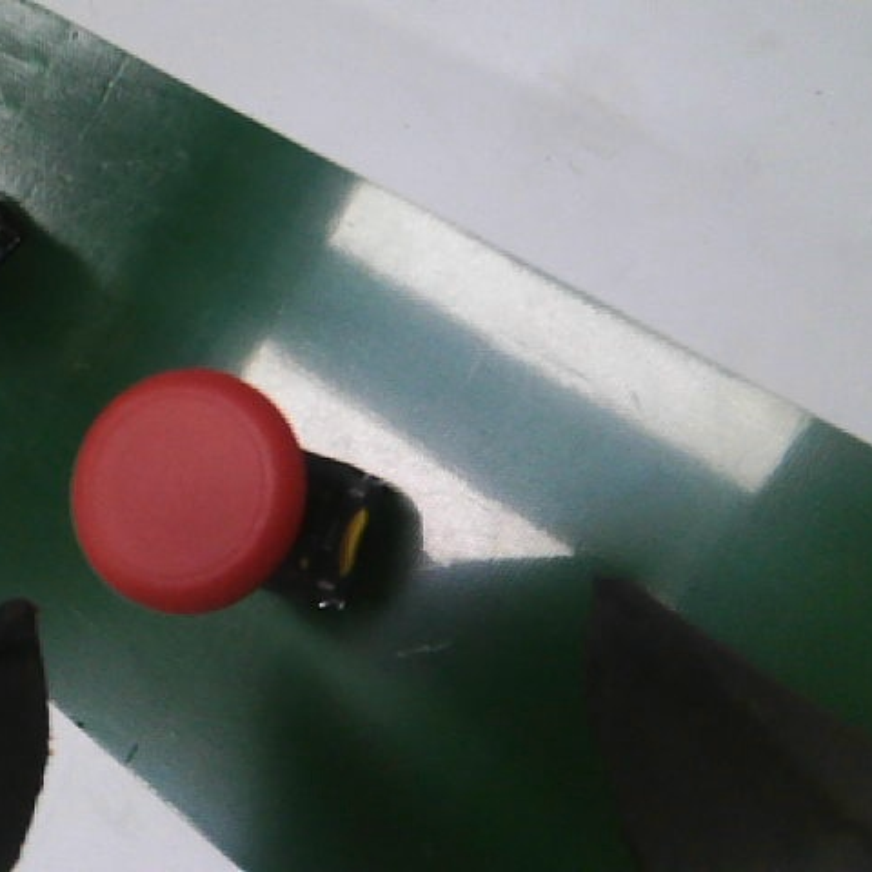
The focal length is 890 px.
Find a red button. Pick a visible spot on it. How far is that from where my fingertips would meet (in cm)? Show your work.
Where the fingertips would meet: pixel (327, 660), depth ≈ 11.7 cm
Red button: pixel (191, 471), depth ≈ 13.0 cm
Forward = object depth - fingertip depth = 13.0 - 11.7 = 1.3 cm
Right of the fingertips ≈ -1.9 cm
Down from the fingertips ≈ -2.4 cm
Distance = √(forward² + right² + down²) = √(1.3² + (-1.9)² + (-2.4)²) = 3.3 cm
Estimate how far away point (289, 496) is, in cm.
12.8
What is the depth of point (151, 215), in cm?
22.2
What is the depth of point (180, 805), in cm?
19.4
